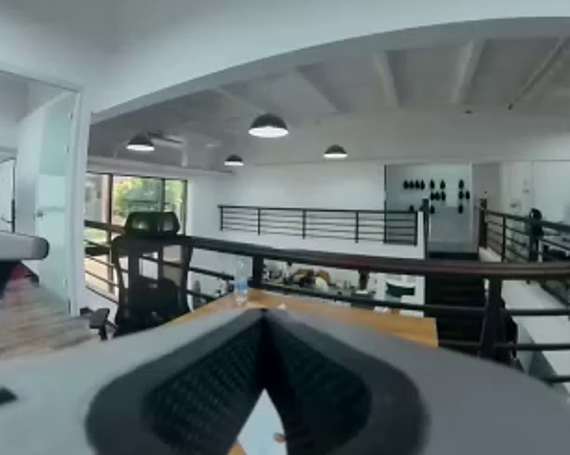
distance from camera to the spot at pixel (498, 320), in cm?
116.9 centimeters
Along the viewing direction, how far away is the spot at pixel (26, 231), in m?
2.908 meters
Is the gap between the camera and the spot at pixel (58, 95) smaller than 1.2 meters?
nope
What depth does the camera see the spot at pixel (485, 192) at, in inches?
250.5 inches
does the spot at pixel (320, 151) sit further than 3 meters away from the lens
yep
